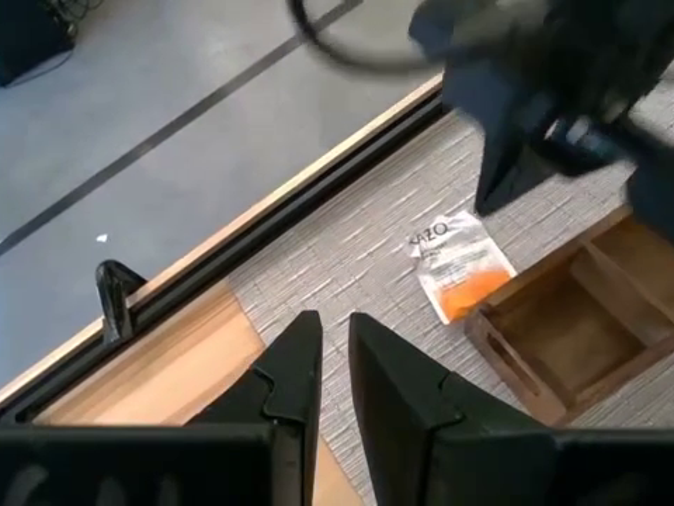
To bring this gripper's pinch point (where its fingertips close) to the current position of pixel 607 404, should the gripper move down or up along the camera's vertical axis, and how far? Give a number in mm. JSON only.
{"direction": "down", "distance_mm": 71}

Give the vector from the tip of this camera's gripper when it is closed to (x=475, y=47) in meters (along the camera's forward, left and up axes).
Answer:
(0.076, -0.054, 0.102)

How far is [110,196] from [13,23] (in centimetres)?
113.4

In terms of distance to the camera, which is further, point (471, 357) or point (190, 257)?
point (190, 257)

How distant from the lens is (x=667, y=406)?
279 mm

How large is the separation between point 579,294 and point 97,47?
252.0 cm

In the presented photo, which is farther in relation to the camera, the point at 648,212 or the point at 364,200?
the point at 364,200

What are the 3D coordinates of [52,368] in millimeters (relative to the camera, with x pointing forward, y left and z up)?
(355, 235, -96)

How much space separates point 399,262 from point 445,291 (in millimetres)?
42

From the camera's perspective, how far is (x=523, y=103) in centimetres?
18.9

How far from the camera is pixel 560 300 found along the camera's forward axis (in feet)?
1.02

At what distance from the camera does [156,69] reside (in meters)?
1.98

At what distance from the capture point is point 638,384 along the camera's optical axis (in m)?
0.29

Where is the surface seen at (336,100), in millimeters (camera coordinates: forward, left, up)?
(1652, 6, 551)

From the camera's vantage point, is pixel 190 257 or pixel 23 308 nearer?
pixel 190 257

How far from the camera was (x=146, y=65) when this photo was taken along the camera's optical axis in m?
2.00

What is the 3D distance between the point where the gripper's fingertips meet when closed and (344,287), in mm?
247

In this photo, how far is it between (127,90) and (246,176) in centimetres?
85.1

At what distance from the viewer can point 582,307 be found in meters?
0.31

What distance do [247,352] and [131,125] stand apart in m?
1.79

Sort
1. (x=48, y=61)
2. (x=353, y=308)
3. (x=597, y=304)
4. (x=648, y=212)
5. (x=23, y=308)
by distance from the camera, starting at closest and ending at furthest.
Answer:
1. (x=648, y=212)
2. (x=597, y=304)
3. (x=353, y=308)
4. (x=23, y=308)
5. (x=48, y=61)

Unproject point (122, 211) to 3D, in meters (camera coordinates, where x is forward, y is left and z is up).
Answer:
(1.622, 0.794, 0.154)

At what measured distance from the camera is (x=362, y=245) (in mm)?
371

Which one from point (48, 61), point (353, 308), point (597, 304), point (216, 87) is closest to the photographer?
point (597, 304)

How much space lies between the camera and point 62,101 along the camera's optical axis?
79.44 inches

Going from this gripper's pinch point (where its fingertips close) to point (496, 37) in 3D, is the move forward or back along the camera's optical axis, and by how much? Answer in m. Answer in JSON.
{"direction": "forward", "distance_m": 0.071}

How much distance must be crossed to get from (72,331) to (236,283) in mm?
1341
